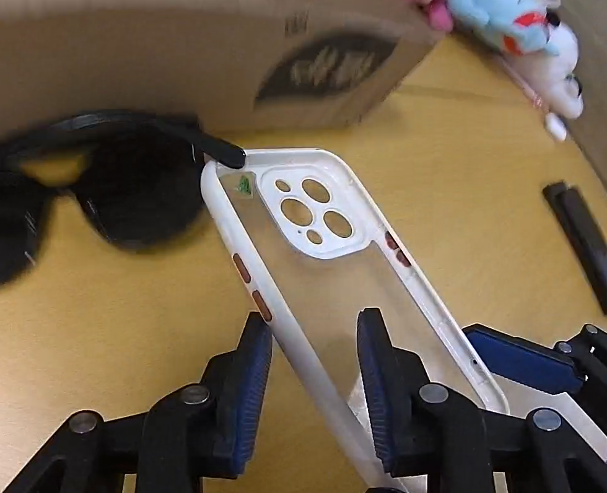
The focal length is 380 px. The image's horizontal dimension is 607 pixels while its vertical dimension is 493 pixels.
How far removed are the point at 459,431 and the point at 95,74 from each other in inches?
6.06

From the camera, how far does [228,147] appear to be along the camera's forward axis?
0.162 metres

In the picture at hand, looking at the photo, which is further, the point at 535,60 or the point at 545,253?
the point at 535,60

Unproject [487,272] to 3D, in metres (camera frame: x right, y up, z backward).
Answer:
(0.129, -0.020, -0.244)

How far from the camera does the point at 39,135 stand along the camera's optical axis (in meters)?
0.120

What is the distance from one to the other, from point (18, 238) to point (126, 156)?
0.205 feet

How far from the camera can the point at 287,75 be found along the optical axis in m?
0.166

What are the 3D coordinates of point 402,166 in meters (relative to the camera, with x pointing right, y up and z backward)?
(0.069, 0.055, -0.253)

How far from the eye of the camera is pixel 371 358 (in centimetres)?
9.5

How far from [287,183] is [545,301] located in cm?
23.8

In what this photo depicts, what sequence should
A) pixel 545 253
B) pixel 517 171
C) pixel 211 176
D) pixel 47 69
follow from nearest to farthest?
1. pixel 47 69
2. pixel 211 176
3. pixel 545 253
4. pixel 517 171

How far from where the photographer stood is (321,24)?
0.462 feet

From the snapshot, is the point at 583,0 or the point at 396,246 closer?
the point at 396,246

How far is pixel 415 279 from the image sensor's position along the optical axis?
174 millimetres

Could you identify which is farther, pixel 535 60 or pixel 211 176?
pixel 535 60

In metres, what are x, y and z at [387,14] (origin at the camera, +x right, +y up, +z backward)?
(0.055, 0.152, -0.212)

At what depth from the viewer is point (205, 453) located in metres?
0.066

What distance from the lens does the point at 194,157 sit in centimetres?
17.4

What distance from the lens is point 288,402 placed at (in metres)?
0.148

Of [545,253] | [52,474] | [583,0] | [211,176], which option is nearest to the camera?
[52,474]

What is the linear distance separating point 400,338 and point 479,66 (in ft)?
1.521

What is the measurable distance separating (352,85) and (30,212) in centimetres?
17.6

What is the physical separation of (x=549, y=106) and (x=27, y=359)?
72.8 centimetres
